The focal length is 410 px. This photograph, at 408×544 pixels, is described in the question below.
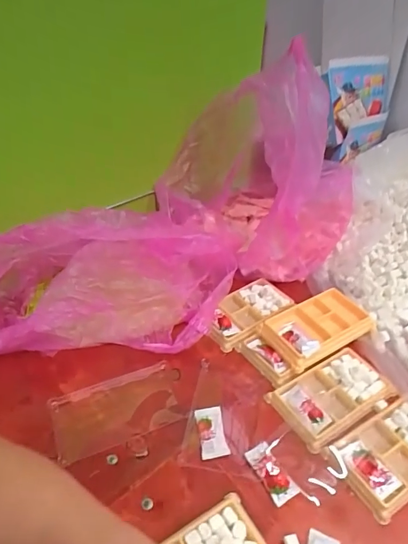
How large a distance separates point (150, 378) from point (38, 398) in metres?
0.128

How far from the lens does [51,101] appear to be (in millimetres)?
224

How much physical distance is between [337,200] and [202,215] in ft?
0.725

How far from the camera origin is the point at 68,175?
13.44 inches

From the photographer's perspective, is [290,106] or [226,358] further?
[290,106]

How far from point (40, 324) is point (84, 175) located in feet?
0.727

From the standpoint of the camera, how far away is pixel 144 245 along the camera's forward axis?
56.3 centimetres

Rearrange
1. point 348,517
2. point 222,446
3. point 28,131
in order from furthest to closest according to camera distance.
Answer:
point 222,446 > point 348,517 > point 28,131

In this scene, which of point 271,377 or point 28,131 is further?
point 271,377

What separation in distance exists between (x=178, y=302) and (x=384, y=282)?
1.012ft

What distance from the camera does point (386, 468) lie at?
406 millimetres

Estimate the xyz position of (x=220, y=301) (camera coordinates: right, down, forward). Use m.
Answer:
(0.023, 0.041, 0.575)

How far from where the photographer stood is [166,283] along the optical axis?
567 mm

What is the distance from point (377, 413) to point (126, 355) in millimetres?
299

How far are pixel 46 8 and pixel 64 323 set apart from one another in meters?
0.415

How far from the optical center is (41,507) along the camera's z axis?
10.70 inches

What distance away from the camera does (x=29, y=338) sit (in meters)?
0.487

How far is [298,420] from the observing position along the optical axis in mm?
445

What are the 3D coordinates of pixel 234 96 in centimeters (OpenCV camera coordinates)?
(5.2, -29.5, 69.2)

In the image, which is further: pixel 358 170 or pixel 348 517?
pixel 358 170

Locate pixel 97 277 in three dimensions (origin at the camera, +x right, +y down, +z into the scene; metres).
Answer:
(-0.138, 0.007, 0.533)

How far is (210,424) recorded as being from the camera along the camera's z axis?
44.6 cm

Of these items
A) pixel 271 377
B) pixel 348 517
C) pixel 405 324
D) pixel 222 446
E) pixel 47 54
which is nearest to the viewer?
pixel 47 54
